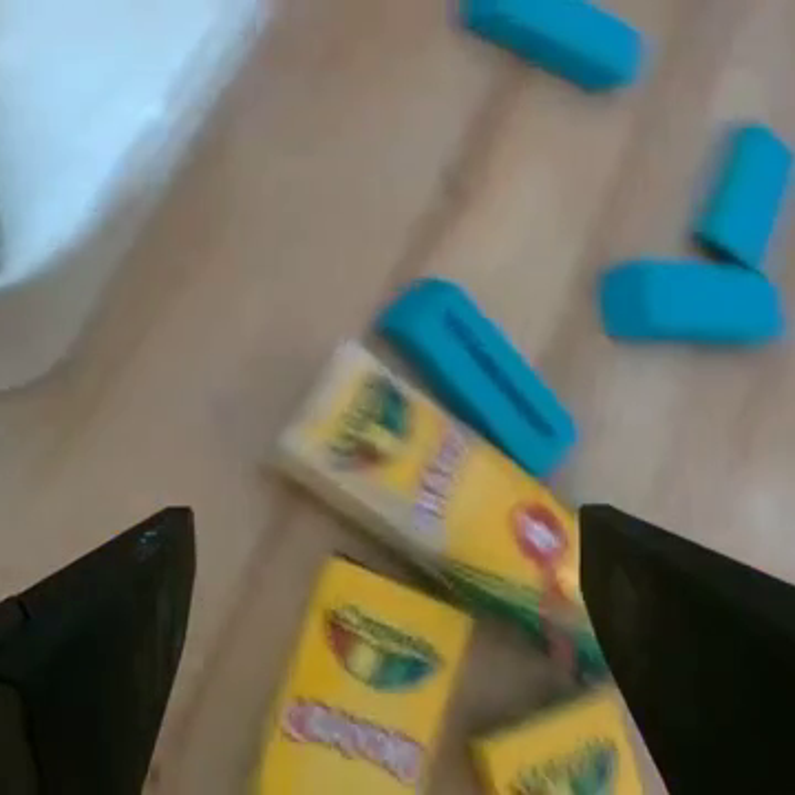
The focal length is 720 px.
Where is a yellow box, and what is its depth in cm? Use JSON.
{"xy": [361, 705], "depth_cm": 14.9}
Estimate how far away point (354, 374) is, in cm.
15.8
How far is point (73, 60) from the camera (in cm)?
16.7
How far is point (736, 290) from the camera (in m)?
0.206
